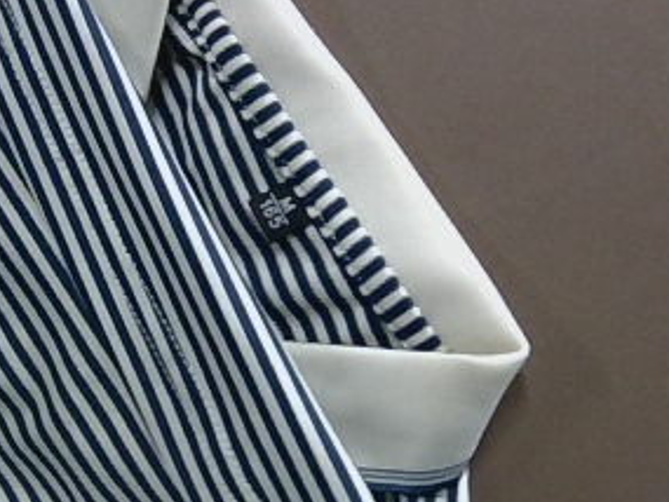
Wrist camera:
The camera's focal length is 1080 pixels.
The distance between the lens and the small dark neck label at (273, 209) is 308 millimetres.
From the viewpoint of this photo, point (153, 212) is 299 millimetres away.
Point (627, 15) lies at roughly 307 millimetres from the camera.
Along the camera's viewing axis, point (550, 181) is 306 millimetres out.
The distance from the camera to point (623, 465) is 297 millimetres.
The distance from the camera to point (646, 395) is 297 millimetres.
